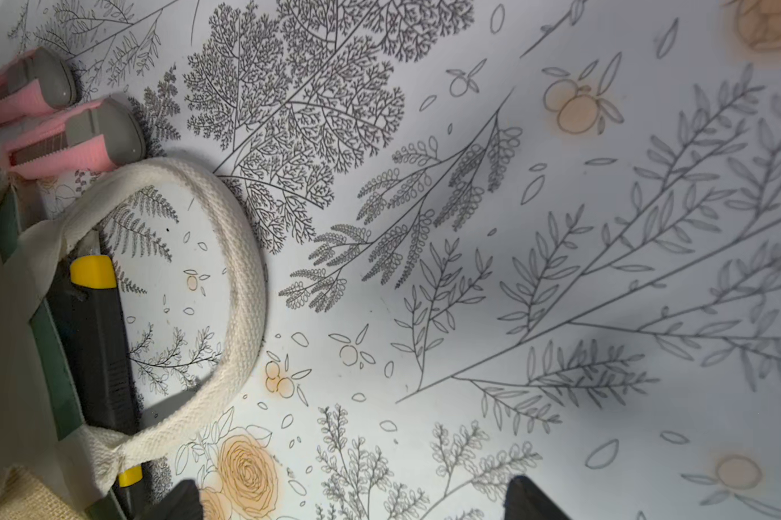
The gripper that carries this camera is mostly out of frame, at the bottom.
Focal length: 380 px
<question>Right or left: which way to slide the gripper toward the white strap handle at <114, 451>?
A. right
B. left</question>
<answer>B</answer>
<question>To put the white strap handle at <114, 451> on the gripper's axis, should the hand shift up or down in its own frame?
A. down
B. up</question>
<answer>A</answer>
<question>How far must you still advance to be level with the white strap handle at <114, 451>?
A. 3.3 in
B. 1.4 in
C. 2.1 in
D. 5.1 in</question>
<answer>A</answer>
